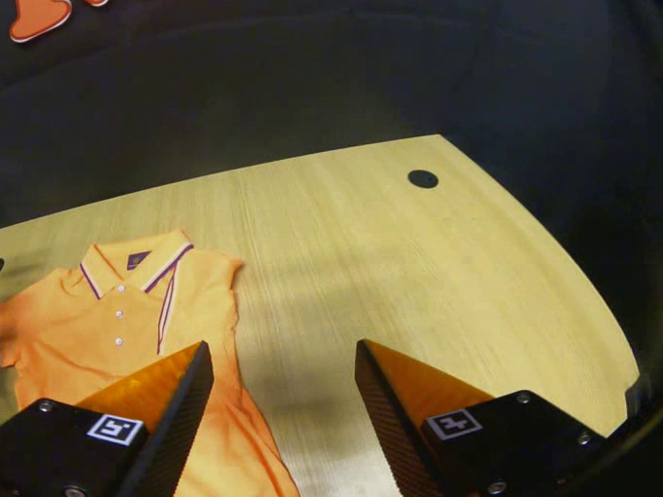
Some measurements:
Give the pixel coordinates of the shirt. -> <115, 326>
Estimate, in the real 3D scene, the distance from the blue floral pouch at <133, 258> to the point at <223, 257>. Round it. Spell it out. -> no blue floral pouch in this image
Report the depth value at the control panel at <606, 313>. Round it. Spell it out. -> control panel not found
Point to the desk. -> <428, 268>
